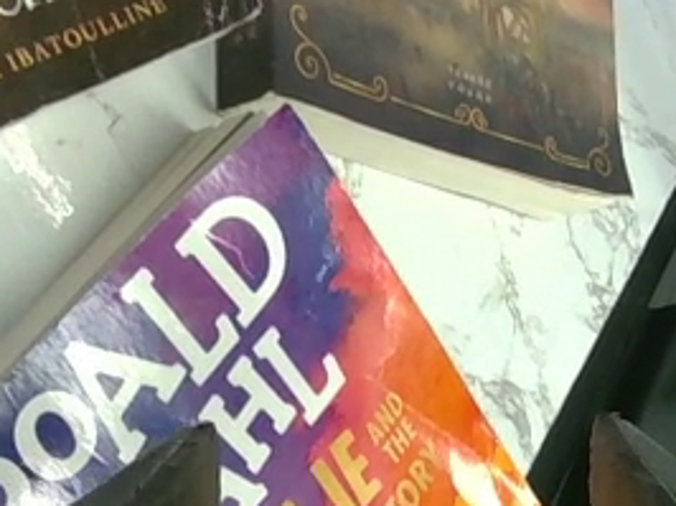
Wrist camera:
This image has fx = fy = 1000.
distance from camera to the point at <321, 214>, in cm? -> The camera is 21.9 cm from the point at <321, 214>.
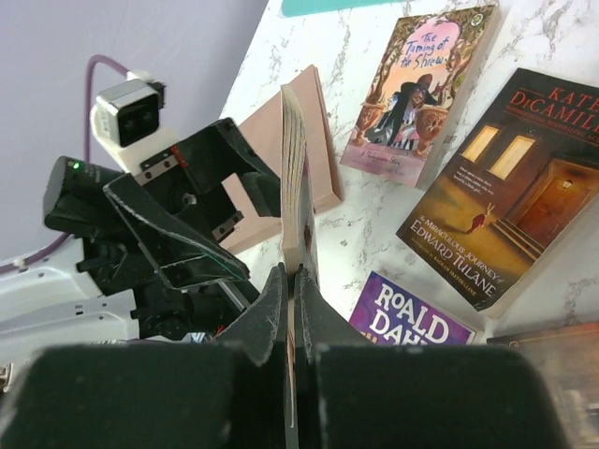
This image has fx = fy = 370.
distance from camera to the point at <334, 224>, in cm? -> The camera is 47.9 cm from the point at <334, 224>.
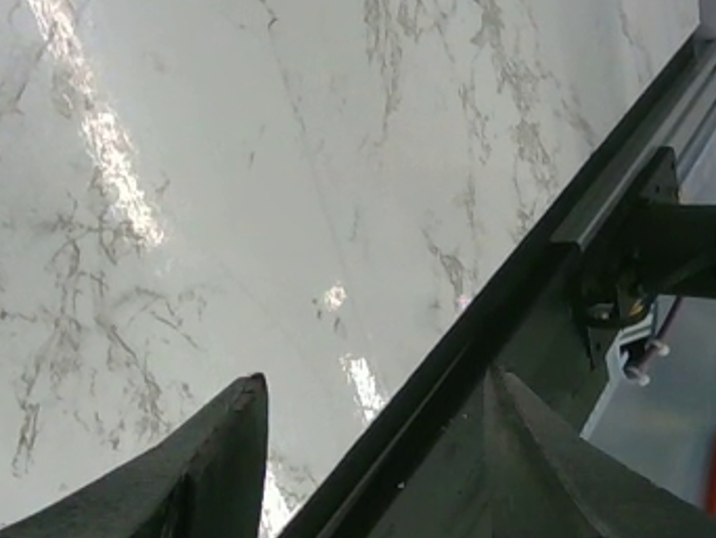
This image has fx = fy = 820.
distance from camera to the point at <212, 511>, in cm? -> The camera is 9.9 cm from the point at <212, 511>.
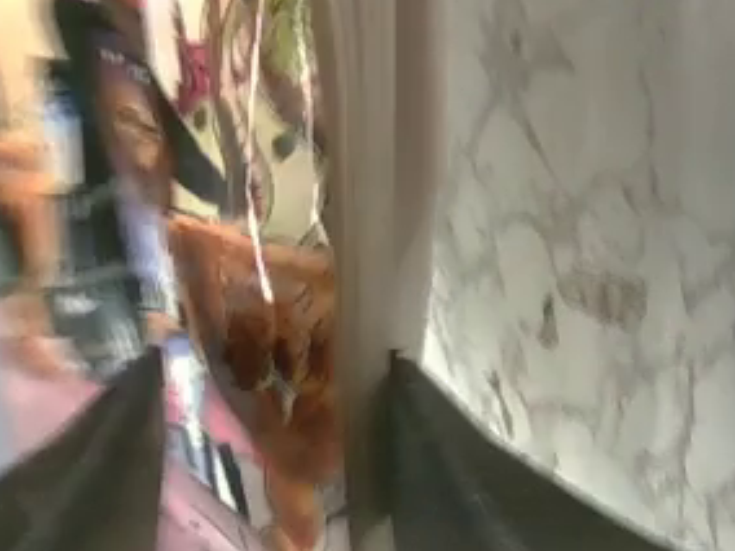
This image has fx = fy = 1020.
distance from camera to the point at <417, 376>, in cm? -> The camera is 13.6 cm from the point at <417, 376>.
